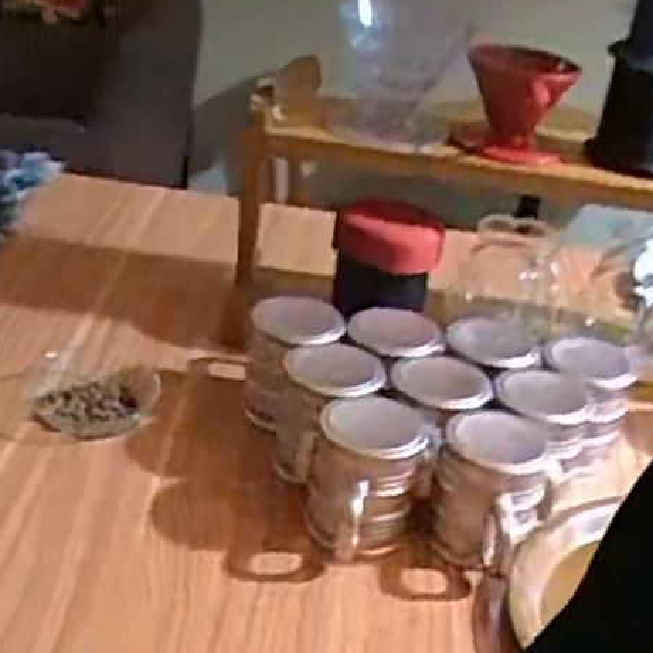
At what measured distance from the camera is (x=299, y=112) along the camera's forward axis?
0.90 m

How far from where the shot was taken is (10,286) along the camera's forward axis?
3.314ft

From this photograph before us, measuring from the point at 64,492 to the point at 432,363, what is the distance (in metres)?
0.28

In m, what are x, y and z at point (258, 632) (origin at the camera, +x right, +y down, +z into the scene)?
(-0.042, 0.187, 0.656)

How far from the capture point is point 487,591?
0.71 m

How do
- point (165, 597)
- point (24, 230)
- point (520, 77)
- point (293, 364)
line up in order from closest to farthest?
point (165, 597) → point (293, 364) → point (520, 77) → point (24, 230)

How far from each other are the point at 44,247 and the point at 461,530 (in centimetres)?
55.4

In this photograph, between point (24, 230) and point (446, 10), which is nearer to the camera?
point (446, 10)

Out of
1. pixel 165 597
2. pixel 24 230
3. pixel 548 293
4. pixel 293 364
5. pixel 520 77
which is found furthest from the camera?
pixel 24 230

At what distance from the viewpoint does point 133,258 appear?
110.2 cm

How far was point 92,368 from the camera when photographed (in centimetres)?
89.4

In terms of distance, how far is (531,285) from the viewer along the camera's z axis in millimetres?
966

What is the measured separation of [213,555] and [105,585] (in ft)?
0.26

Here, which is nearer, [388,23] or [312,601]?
[312,601]

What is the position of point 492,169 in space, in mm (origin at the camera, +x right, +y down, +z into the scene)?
(135, -128, 907)

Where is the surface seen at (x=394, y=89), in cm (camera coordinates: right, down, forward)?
(5.2, -18.0, 85.5)

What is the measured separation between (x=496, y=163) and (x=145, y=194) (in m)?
0.47

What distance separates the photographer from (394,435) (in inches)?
28.80

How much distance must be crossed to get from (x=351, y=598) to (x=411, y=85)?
40.4 cm

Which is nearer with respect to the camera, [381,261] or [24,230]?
[381,261]

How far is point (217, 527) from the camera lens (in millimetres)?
739

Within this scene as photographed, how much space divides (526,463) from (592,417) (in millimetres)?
112

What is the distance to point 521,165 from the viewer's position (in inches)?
35.87
